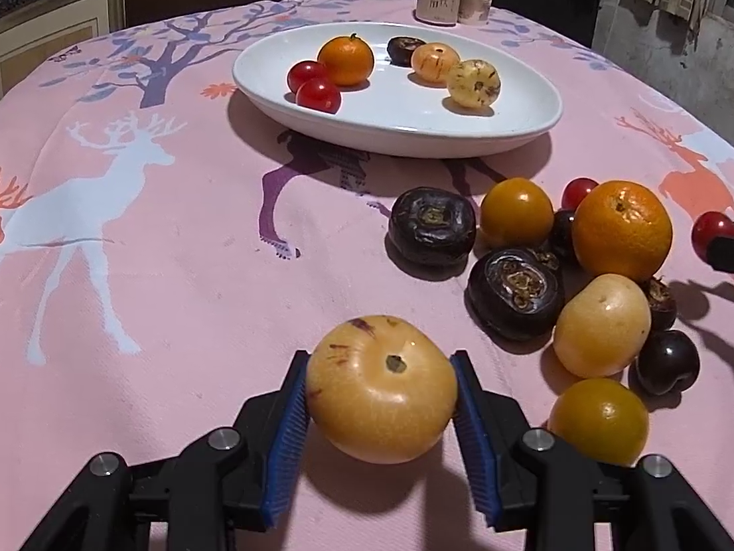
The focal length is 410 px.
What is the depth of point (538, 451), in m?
0.07
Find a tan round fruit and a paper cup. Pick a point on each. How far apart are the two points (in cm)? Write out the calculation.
Tan round fruit: at (379, 386), depth ≈ 9.6 cm
Paper cup: at (476, 0), depth ≈ 53.5 cm
Gap in the image plane ≈ 46.7 cm
Depth gap = 53.5 - 9.6 = 43.9 cm
Straight-line distance = sqrt(gap in the image plane^2 + depth gap^2) = sqrt(46.7^2 + 43.9^2) = 64.1 cm
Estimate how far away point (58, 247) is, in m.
0.17
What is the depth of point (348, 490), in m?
0.12
